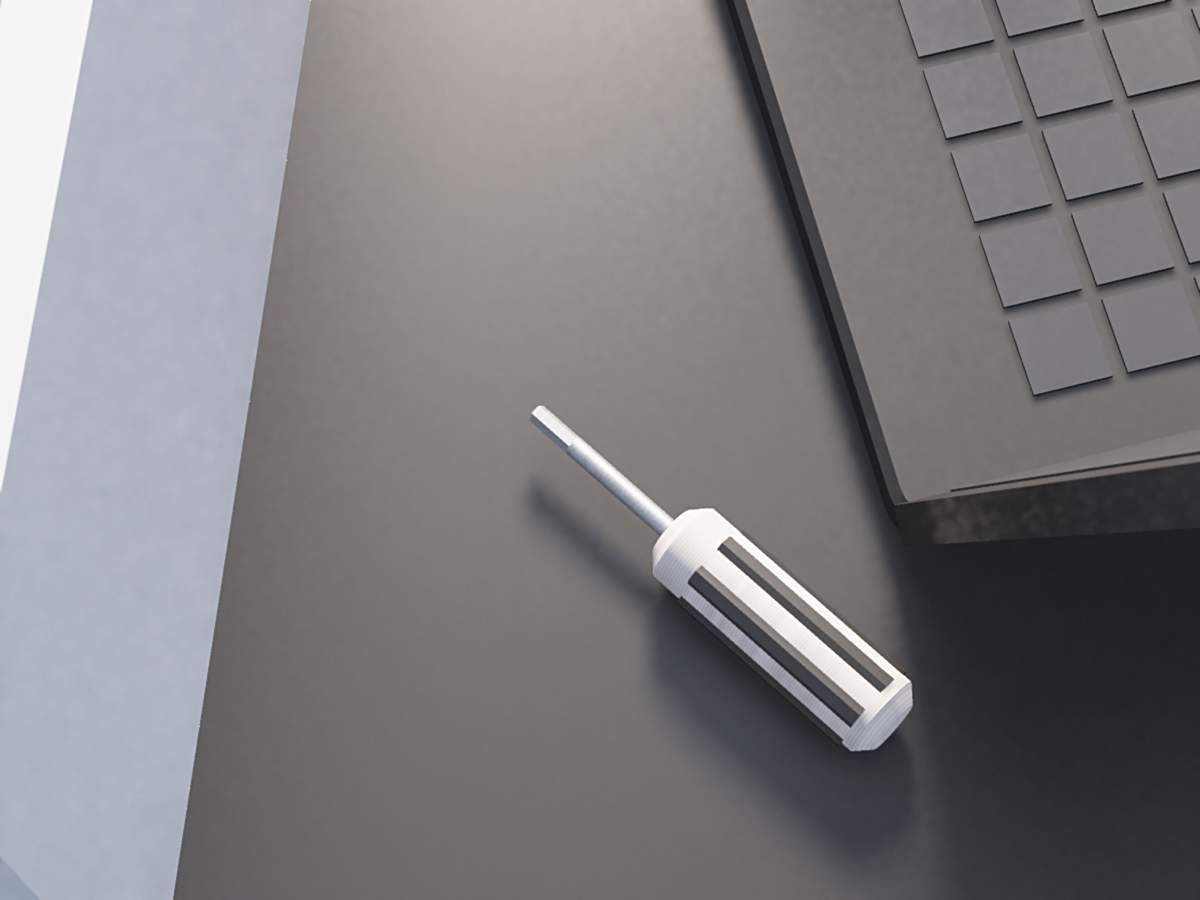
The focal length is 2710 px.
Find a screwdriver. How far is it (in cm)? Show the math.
Position in the image: (762, 612)
Edge pixels: (532, 412), (894, 728)
Apparent size = sqrt((894 - 532)**2 + (728 - 412)**2) = 481 px
Actual size ~ 9.2 cm
Depth = focal length * actual size / apparent size = 2710 * 9.2 / 481 = 51.8 cm
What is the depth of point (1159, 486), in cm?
34.3
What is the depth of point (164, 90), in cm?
42.5
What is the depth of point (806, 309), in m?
0.54
